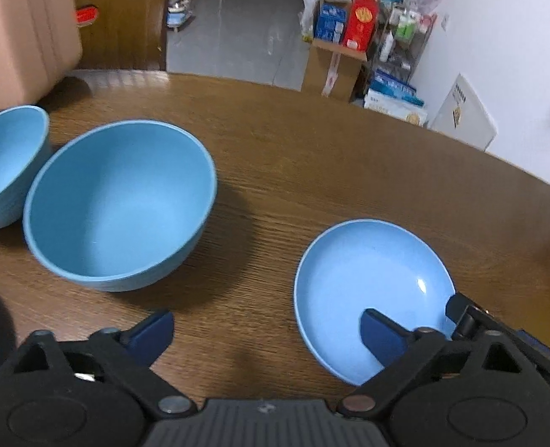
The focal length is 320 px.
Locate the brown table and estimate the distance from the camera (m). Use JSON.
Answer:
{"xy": [312, 156], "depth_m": 0.352}

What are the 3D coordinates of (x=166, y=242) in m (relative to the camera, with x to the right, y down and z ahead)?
(-0.092, 0.016, 0.255)

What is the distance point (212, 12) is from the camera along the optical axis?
249.3 centimetres

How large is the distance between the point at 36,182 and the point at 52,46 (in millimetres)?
281

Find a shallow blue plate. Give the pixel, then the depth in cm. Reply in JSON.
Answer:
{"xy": [371, 283], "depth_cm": 26.1}

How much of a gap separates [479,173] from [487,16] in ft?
3.25

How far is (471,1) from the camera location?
0.91 m

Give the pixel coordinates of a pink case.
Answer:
(4, 34)

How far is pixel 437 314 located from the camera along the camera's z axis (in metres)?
0.23

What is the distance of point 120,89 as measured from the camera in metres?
0.39

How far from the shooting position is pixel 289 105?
40.6 cm

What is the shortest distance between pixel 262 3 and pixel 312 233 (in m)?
3.51

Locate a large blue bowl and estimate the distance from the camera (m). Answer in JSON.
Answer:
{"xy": [118, 207], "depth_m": 0.266}

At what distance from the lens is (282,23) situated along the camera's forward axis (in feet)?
8.13

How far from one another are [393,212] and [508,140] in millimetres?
762

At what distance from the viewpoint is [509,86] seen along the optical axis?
72.8cm

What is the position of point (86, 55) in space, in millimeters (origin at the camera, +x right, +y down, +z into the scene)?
(-397, -364, 511)

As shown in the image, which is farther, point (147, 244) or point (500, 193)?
point (500, 193)

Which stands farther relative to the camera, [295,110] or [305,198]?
[295,110]

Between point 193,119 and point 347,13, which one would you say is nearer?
point 193,119

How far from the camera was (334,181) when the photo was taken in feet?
1.10
